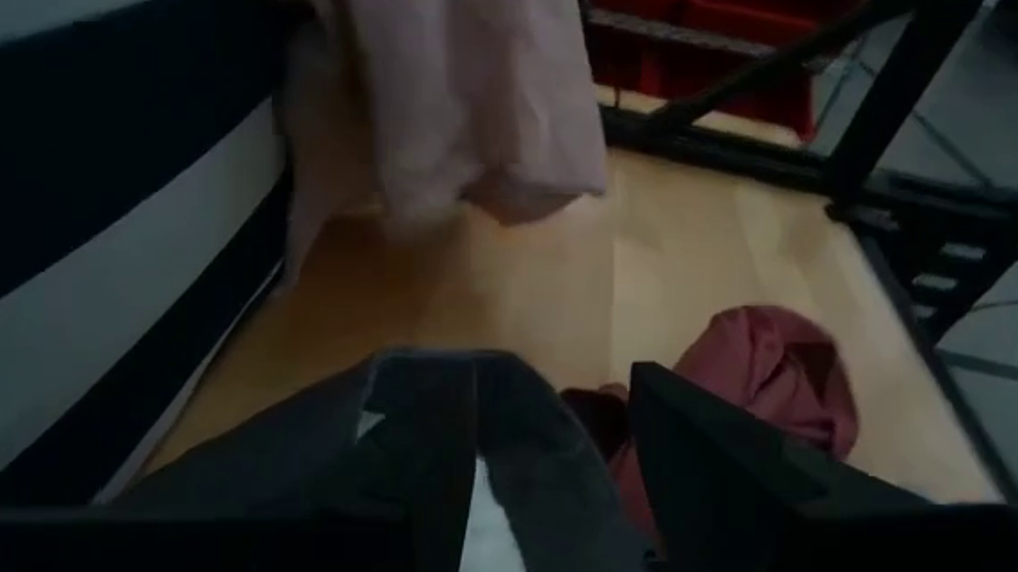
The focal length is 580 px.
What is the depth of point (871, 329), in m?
0.470
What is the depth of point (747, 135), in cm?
74.0
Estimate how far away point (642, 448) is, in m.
0.098
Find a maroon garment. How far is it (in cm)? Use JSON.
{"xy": [761, 357], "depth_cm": 33.1}
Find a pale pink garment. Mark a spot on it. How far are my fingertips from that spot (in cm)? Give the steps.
Where the fingertips would meet: pixel (557, 391), depth ≈ 11.0 cm
Pale pink garment: pixel (489, 15), depth ≈ 27.0 cm
Ahead = object depth - fingertip depth = 27.0 - 11.0 = 16.0 cm
Right of the fingertips ≈ -1.7 cm
Down from the fingertips ≈ -14.9 cm
Total distance = √(ahead² + right² + down²) = √(16.0² + (-1.7)² + (-14.9)²) = 21.9 cm
